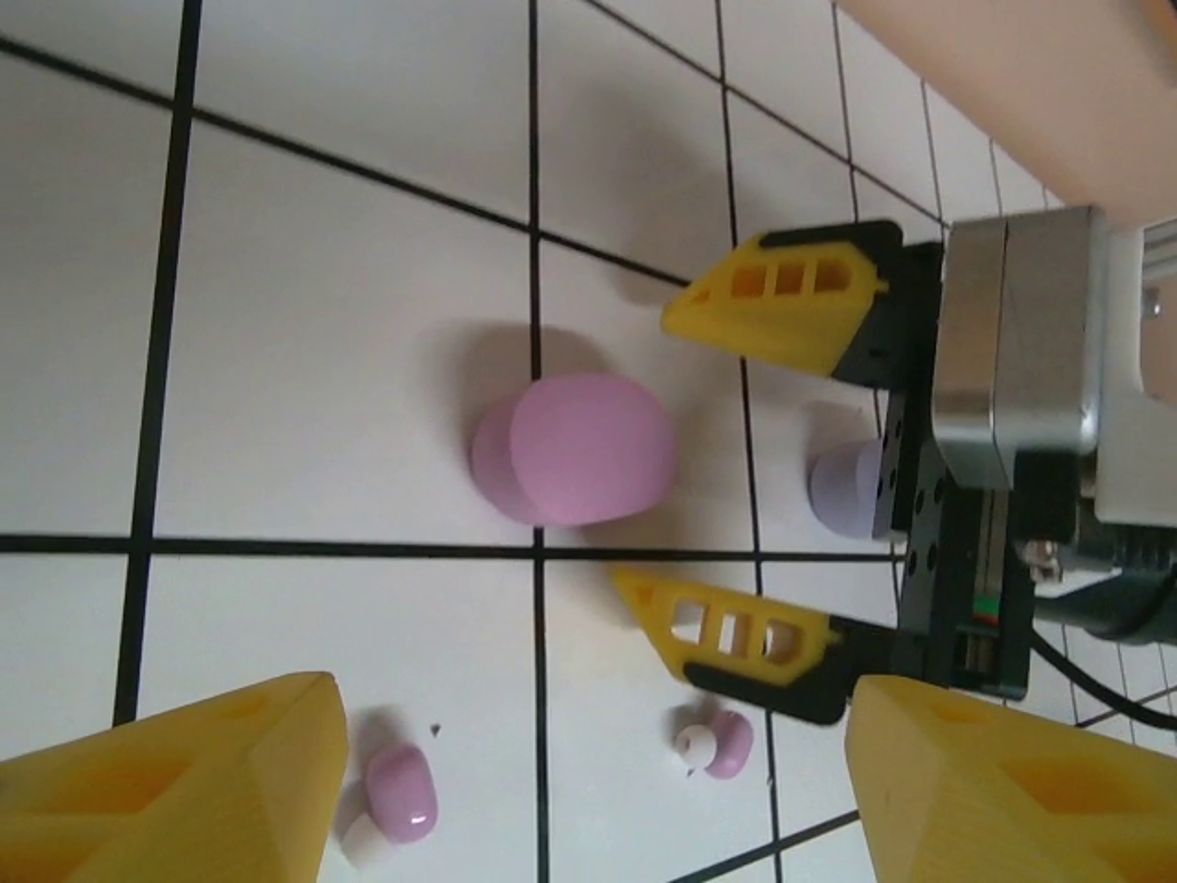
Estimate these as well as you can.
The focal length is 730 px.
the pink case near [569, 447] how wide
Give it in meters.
0.040 m

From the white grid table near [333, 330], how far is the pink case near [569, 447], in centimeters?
6.6 cm

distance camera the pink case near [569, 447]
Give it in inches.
7.5 in

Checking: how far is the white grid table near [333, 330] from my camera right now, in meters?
0.181 m

